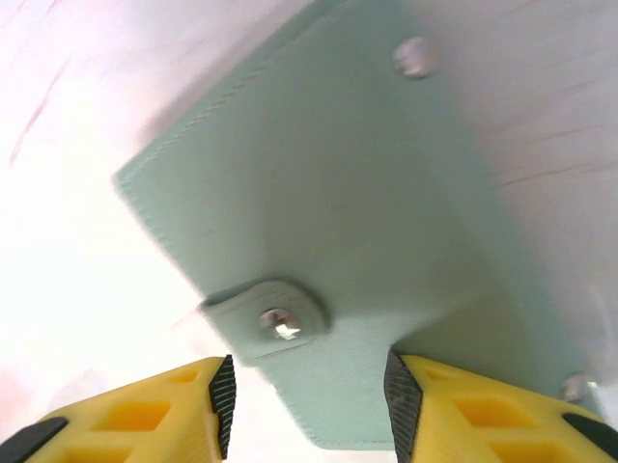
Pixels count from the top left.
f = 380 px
Between point 325,39 and point 151,246, the lens is nearest to point 325,39.
The z-distance from the camera to point 222,234 is 3.9 in.
In the real scene, point 222,234 and point 445,256 are separated by 2.2 in, point to point.
The segment joining point 325,39 and point 259,70 has a length of 0.6 in.
The depth of point 468,220 is 3.1 in.
Point 484,344 and point 151,246 sit about 4.1 in from each other.
The camera sees point 445,256 at a depth of 3.3 in.
